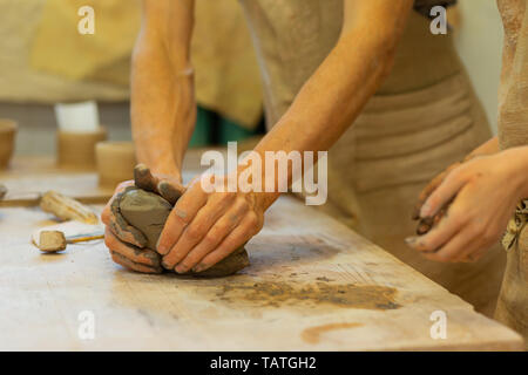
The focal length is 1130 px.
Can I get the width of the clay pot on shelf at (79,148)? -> 0.10 meters.
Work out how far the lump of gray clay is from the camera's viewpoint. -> 1.30 meters.
